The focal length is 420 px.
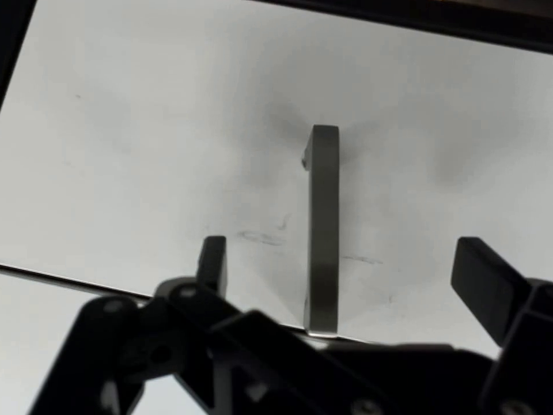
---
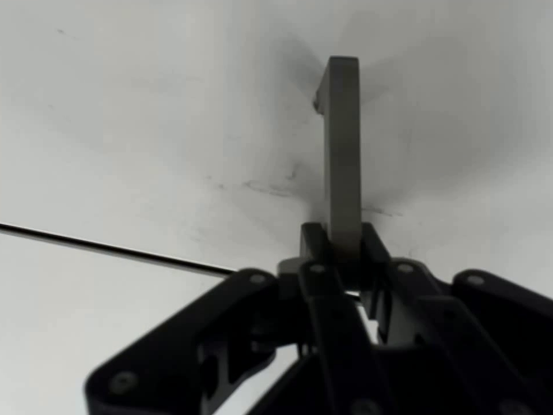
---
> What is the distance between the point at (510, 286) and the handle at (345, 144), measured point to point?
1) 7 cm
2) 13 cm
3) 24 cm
1)
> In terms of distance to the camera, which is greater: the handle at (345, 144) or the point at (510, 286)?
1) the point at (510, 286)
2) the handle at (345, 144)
2)
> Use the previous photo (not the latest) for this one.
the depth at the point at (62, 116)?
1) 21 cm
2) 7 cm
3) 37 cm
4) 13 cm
1)
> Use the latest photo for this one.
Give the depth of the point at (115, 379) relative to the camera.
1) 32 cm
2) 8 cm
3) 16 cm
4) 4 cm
2)
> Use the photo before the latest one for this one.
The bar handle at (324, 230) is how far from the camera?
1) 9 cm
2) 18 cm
2)
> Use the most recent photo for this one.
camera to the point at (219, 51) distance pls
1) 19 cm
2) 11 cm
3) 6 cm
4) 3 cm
1)
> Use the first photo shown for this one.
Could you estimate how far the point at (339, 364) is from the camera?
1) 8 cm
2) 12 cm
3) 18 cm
1)
